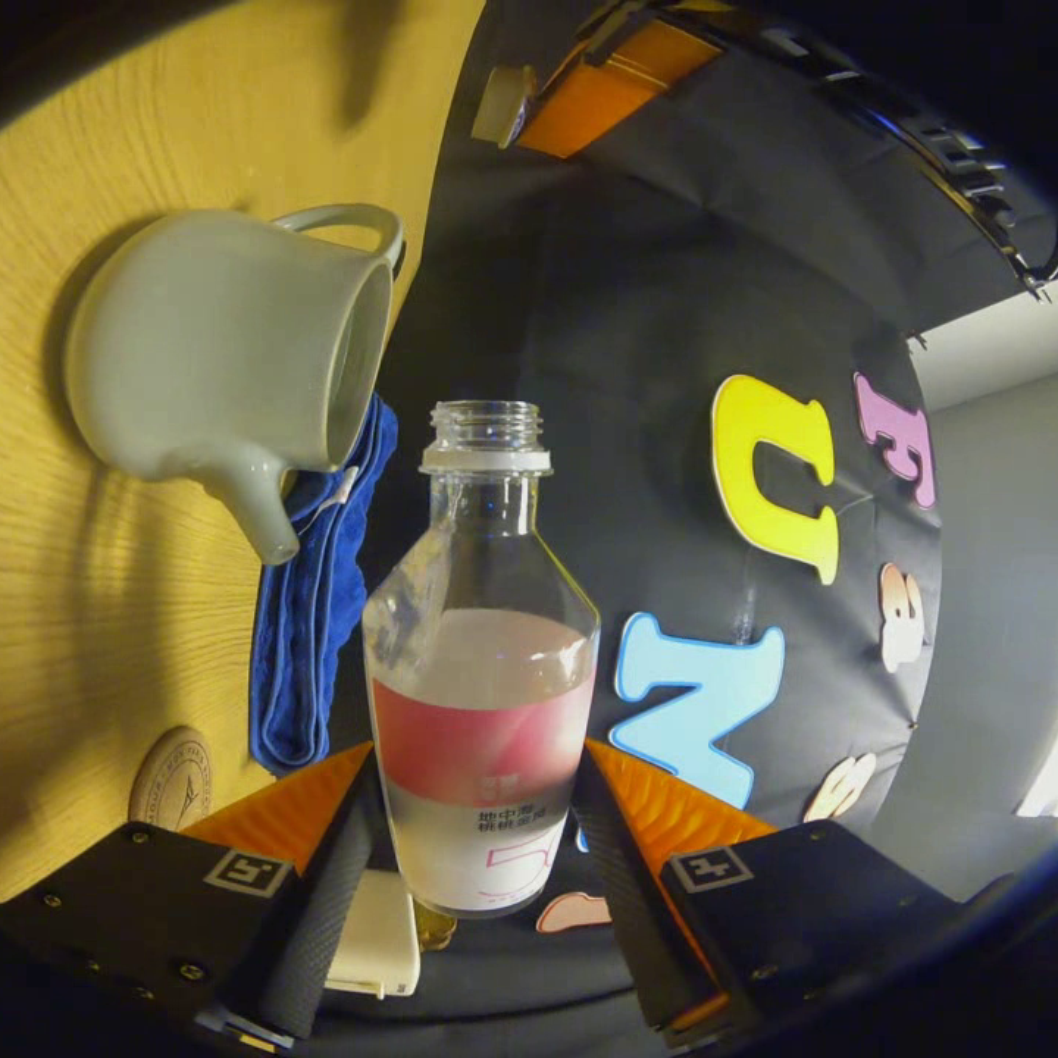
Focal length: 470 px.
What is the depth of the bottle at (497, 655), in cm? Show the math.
Physical size ≈ 5.2 cm
Opposite edges: (367, 669), (597, 646)
Apparent size = √((597 - 367)² + (669 - 646)²) = 231 px
Distance from the camera = focal length × physical size / apparent size = 470 × 5.2 / 231 = 10.6 cm
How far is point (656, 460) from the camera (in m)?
0.552
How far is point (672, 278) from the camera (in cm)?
48.9
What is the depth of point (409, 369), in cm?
52.9
